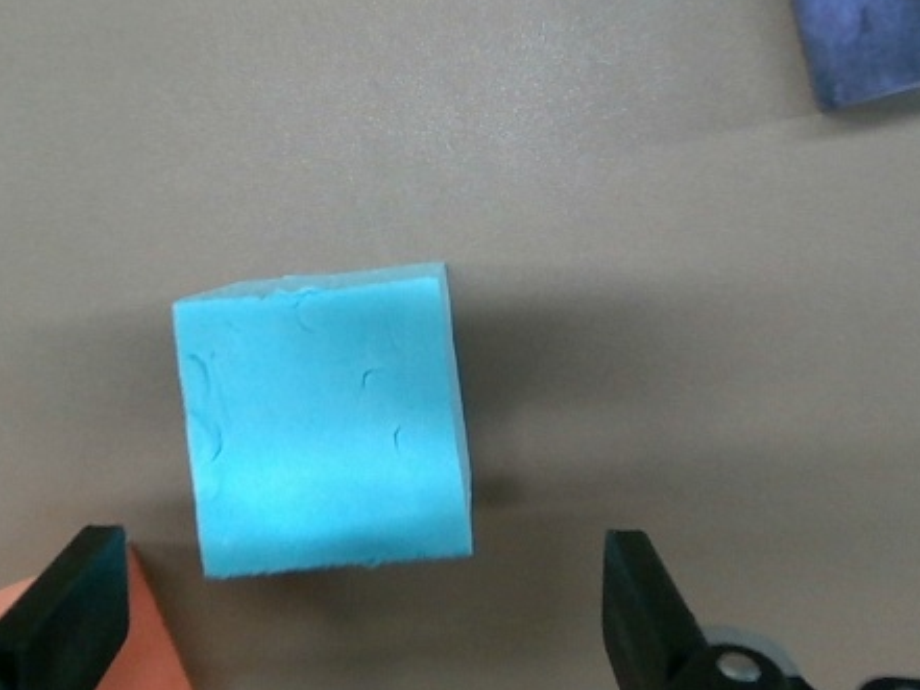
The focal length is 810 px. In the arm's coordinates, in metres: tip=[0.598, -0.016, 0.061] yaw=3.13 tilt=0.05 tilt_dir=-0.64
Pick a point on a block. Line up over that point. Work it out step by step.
Block: at (318, 378)
Going straight down, the gripper lands at: (370, 540)
Error right in the picture ≈ -0.009 m
Error up in the picture ≈ 0.035 m
Picture right, in the arm's axes = (cos(yaw), sin(yaw)) = (cos(3.13), sin(3.13)) = (-1.000, 0.012)
Picture up, in the arm's axes = (-sin(yaw), cos(yaw)) = (-0.012, -1.000)
Move = error right · picture right + error up · picture up = -0.009 · (-1.000, 0.012) + 0.035 · (-0.012, -1.000) = (0.009, -0.035) m
New position = tip + move = (0.598, -0.016) + (0.009, -0.035) = (0.607, -0.051) m
Distance to move = √(0.009² + (-0.035)²) = 0.036 m
Lined up to begin with (within 0.02 m)? 0.036 ≥ 0.02, so no
